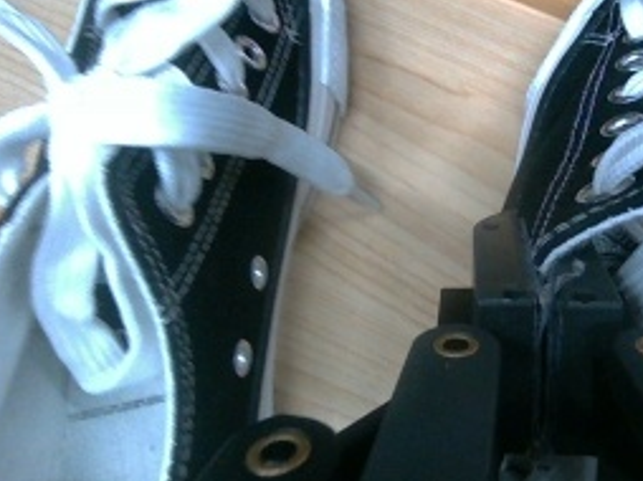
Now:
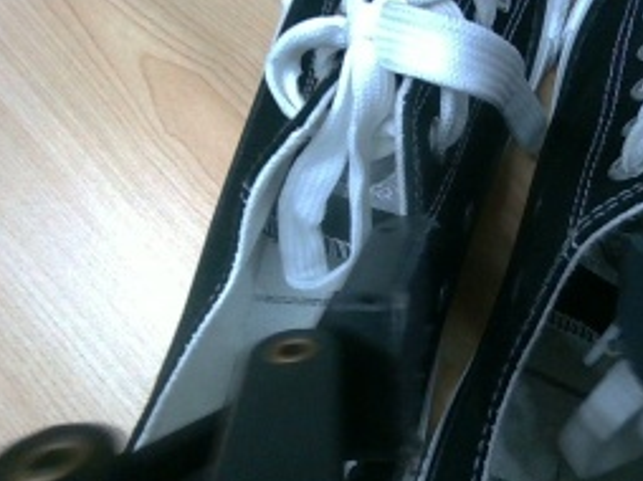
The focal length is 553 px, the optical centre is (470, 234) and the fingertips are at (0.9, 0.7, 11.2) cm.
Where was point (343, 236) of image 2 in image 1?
[120, 325]
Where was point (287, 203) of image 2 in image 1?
[44, 304]
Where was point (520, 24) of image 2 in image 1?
[283, 76]
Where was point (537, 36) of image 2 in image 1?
[307, 84]
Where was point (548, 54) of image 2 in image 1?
[329, 100]
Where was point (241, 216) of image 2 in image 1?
out of view
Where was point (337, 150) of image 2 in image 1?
[77, 237]
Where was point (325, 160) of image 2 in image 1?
[71, 250]
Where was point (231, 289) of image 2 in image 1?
out of view
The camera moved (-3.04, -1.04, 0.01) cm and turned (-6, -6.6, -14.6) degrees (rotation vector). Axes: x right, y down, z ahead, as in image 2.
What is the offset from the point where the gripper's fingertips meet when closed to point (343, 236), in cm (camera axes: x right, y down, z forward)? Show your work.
Same point in image 1: (120, 325)
Lens distortion: small
Corrected for the turn = (120, 325) rotated by (6, 6.6, 14.6) degrees = (200, 186)
Shift in x = 200 − 343 = -143 px
Pixels from centre = 200 − 470 = -270 px
Depth = (focal length × move right − pixels from centre × move ahead) / shift = (553 × (-3.04) − (-270) × 0.01) / (-143) = (-1681.12 − (-2.7)) / (-143) = -1678.42 / (-143) = 11.7 cm
Right of the camera = (x − centre x) × depth / focal length = (343 − 470) × 11.7 / 553 = -2.7 cm
Down from the camera = (y − centre y) × depth / focal length = (236 − 234) × 11.7 / 553 = 0.0 cm
Offset = (right, down, depth) − fingertips = (-2.7, 0.0, 11.7) − (0.9, 0.7, 11.2) = (-3.6, -0.7, 0.5) cm
Would the fingertips close on that exact spot? maybe
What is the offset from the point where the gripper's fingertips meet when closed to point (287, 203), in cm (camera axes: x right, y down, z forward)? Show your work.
Same point in image 1: (44, 304)
Lens distortion: small
Corrected for the turn = (44, 304) rotated by (6, 6.6, 14.6) degrees = (140, 150)
Shift in x = 140 − 287 = -147 px
Pixels from centre = 140 − 470 = -330 px
Depth = (focal length × move right − pixels from centre × move ahead) / shift = (553 × (-3.04) − (-330) × 0.01) / (-147) = (-1681.12 − (-3.3)) / (-147) = -1677.82 / (-147) = 11.4 cm
Right of the camera = (x − centre x) × depth / focal length = (287 − 470) × 11.4 / 553 = -3.8 cm
Down from the camera = (y − centre y) × depth / focal length = (203 − 234) × 11.4 / 553 = -0.6 cm
Offset = (right, down, depth) − fingertips = (-3.8, -0.6, 11.4) − (0.9, 0.7, 11.2) = (-4.7, -1.3, 0.2) cm
Would the fingertips close on that exact spot? maybe
